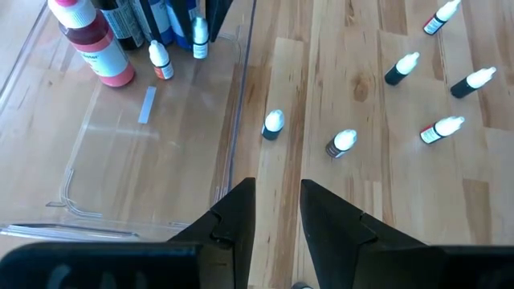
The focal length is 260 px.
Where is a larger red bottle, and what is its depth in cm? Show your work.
Pixel: (84, 26)
Endpoints: (77, 50), (109, 25)
Size in the image = sqrt((109 - 77)^2 + (50 - 25)^2) = 41 px
True size: about 3.5 cm
Distance from the camera = focal length * true size / size in the image = 260 * 3.5 / 41 = 22.2 cm
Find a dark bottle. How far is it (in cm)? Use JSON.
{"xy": [132, 38], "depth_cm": 28.7}
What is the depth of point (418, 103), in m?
0.316
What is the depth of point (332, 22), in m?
0.345
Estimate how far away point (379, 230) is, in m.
0.064
